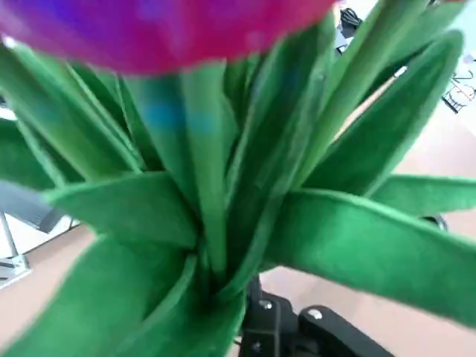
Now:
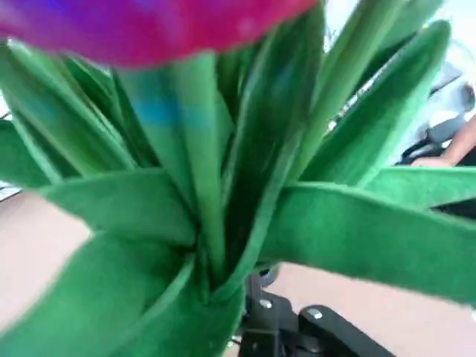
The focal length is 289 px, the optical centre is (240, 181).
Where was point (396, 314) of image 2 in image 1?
out of view
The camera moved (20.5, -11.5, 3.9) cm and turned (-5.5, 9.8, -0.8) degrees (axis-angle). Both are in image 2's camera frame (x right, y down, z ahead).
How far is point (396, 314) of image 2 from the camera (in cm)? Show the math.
In image 1: out of view, so can't triangulate
Depth ≈ 65.0 cm
